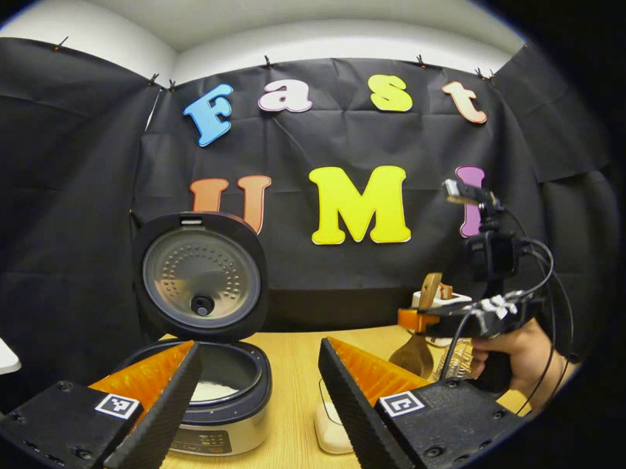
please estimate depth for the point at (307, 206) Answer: 32.7 inches.
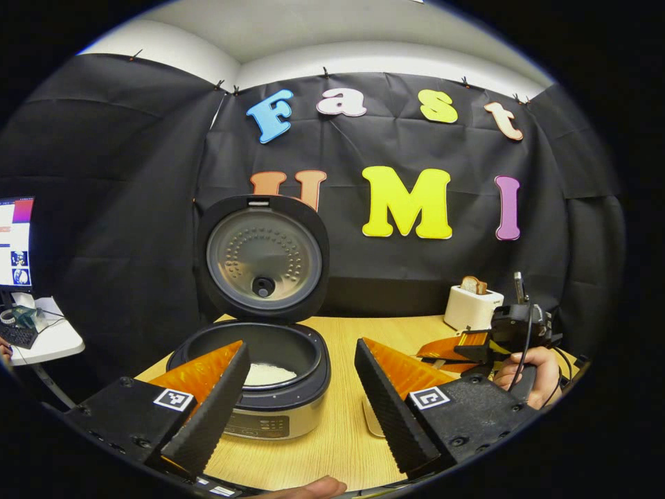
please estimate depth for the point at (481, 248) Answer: 28.1 inches.
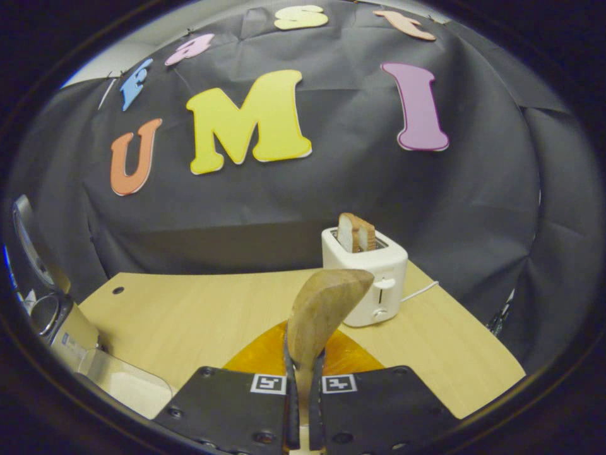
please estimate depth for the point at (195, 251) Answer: 23.8 inches.
